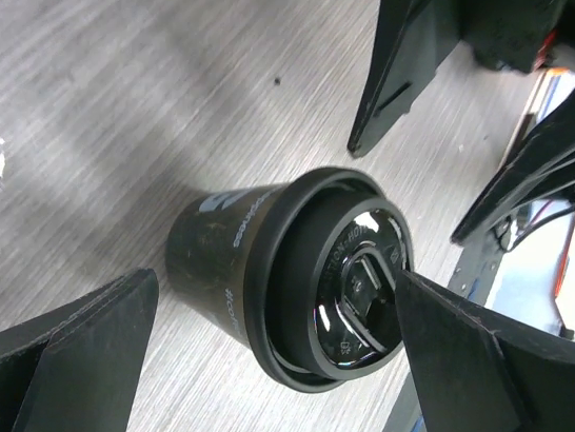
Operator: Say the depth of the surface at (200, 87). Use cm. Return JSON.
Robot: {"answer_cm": 22}
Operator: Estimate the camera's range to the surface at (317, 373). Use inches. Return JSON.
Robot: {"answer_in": 6}
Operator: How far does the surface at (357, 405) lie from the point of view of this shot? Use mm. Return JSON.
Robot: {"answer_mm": 351}
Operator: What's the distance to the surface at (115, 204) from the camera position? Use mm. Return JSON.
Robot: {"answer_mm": 195}
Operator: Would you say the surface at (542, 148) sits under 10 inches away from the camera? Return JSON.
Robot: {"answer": true}
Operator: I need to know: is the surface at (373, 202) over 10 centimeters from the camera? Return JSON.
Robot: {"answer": true}
